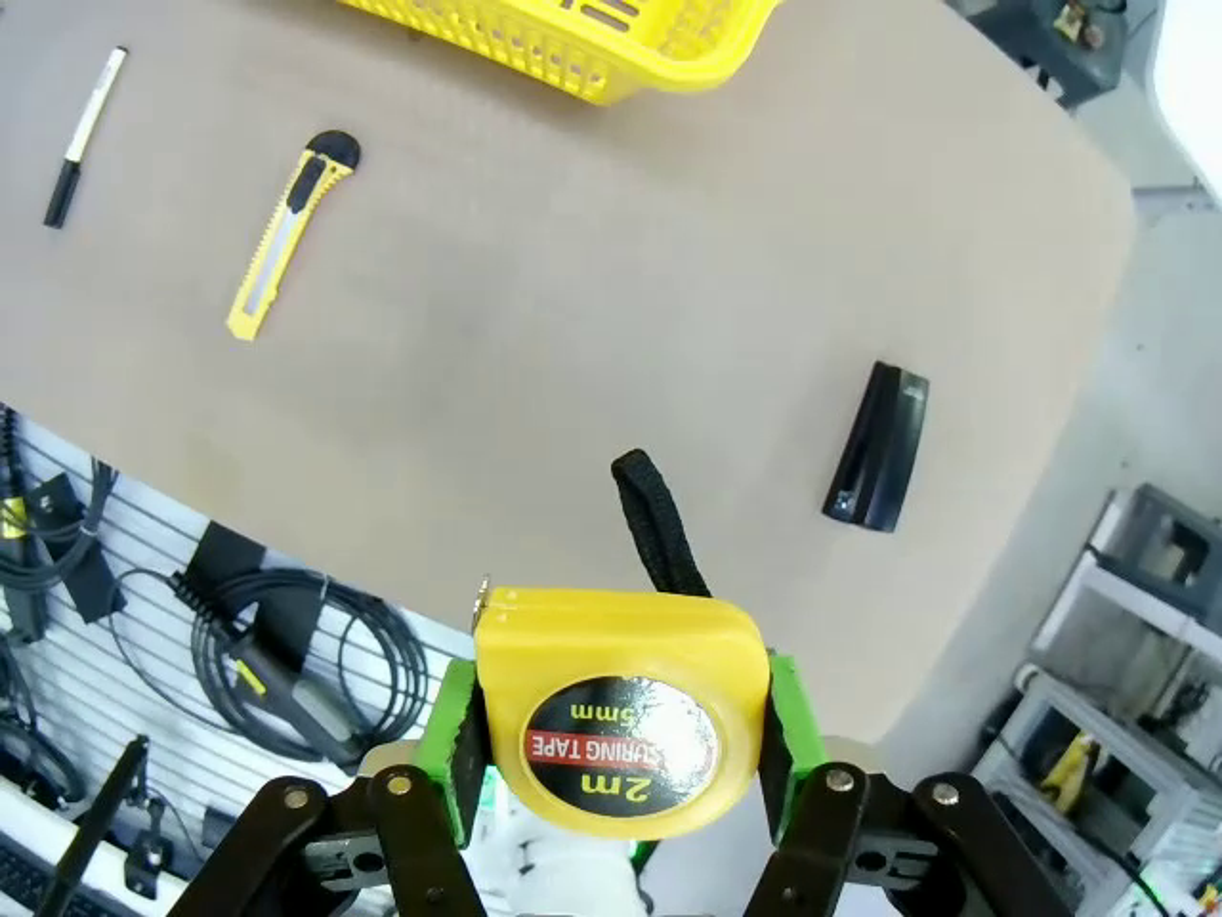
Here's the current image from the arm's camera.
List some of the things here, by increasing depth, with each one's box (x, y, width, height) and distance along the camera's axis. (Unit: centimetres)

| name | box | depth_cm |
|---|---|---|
| yellow plastic basket | [340, 0, 439, 105] | 23.1 |
| black and white marker | [44, 46, 84, 183] | 34.9 |
| yellow utility knife | [227, 130, 134, 210] | 37.6 |
| black stapler | [823, 361, 105, 170] | 44.9 |
| coiled black cable | [0, 405, 118, 187] | 50.8 |
| coiled black cable | [111, 569, 317, 193] | 58.6 |

